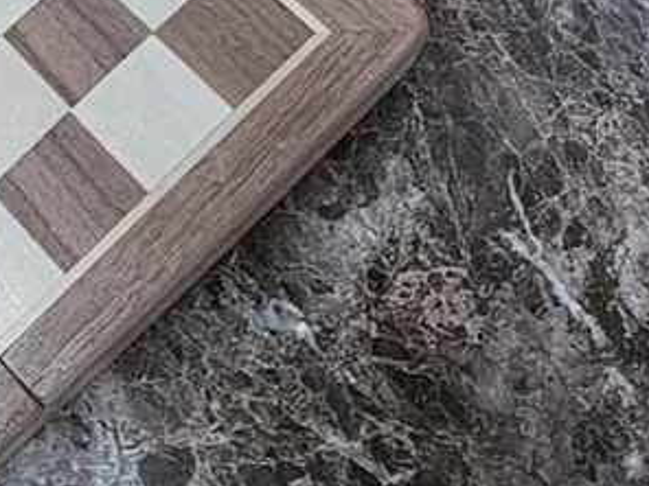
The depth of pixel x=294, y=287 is 21.3 cm.
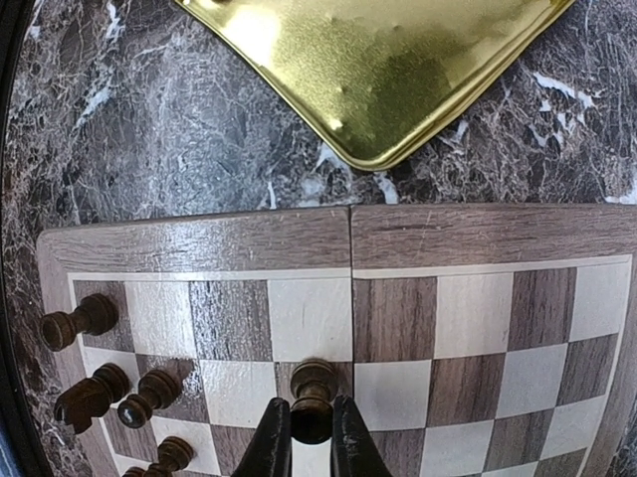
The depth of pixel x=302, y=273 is 11.4 cm.
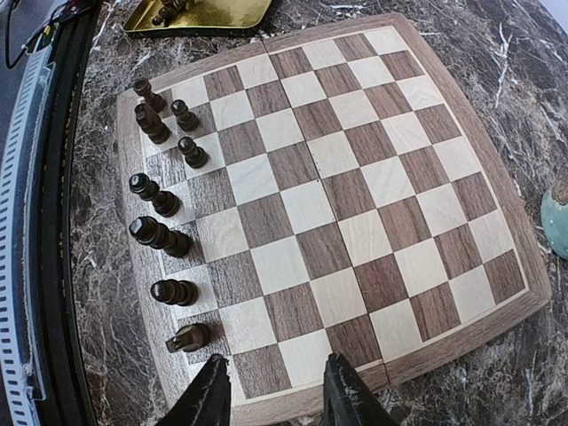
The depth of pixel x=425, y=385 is 17.9 cm.
